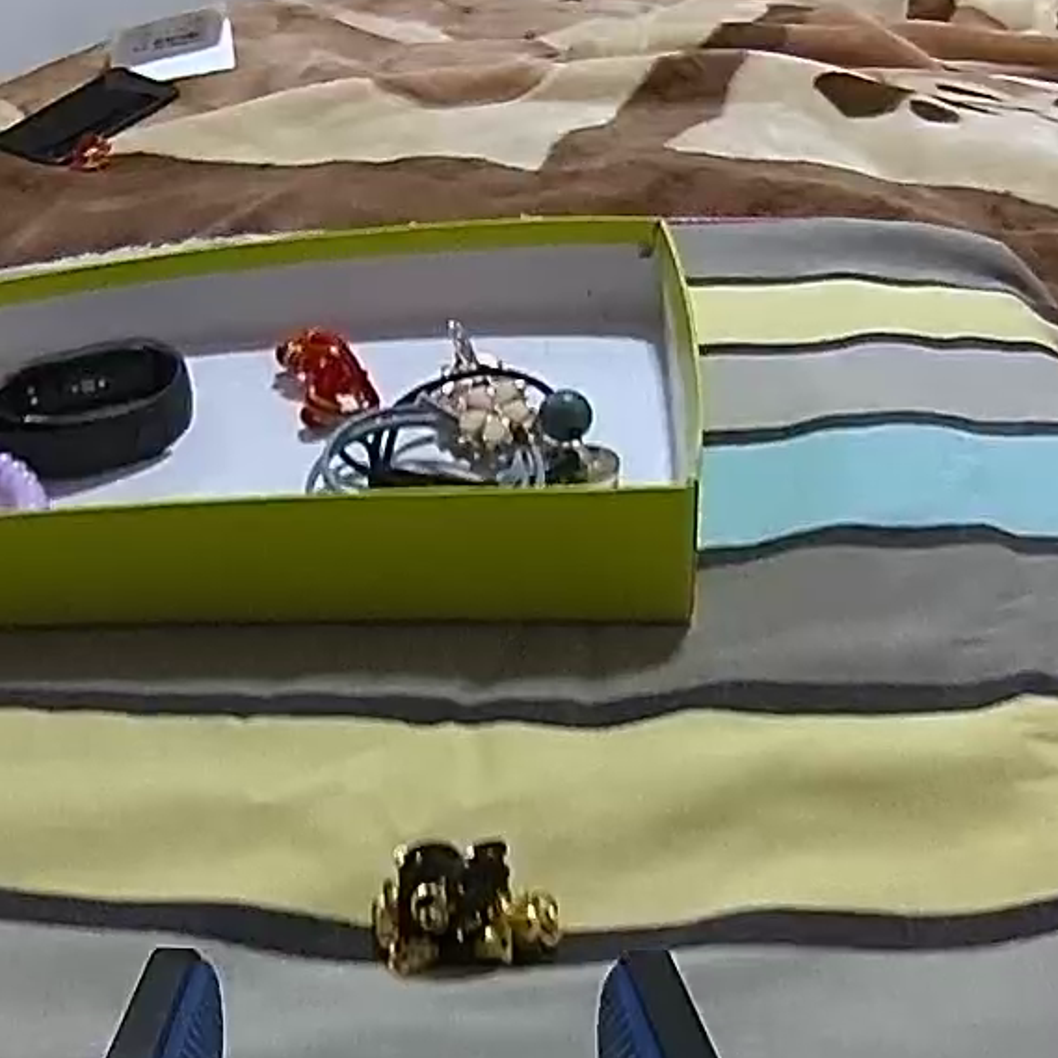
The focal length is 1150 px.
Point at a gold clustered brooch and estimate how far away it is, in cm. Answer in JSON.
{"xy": [465, 912], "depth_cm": 17.1}
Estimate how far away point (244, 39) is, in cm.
95.9
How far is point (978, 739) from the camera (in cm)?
18.6
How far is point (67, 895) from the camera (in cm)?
19.2
